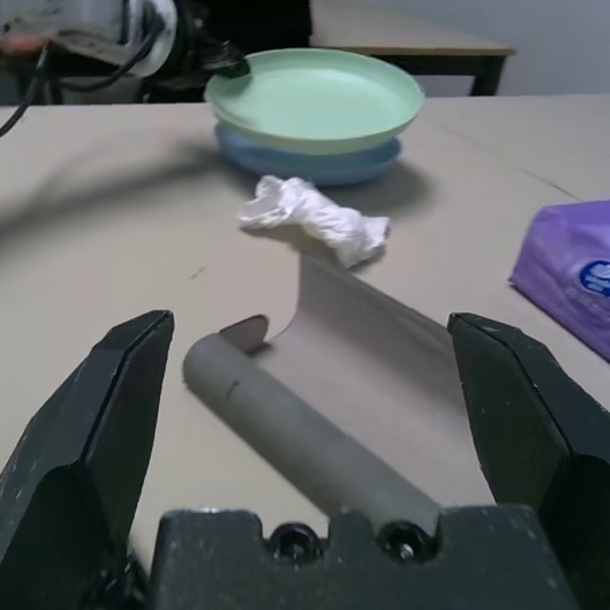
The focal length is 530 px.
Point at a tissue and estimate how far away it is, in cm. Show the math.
Pixel: (282, 202)
Endpoints: (255, 197), (384, 245)
Apparent span = sqrt((384 - 255)**2 + (245 - 197)**2) = 138 px
Real span ~ 10.2 cm
Depth = focal length * real span / apparent span = 530 * 10.2 / 138 = 39.2 cm
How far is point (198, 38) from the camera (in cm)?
46.0
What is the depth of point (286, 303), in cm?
33.6
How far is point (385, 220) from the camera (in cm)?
42.7
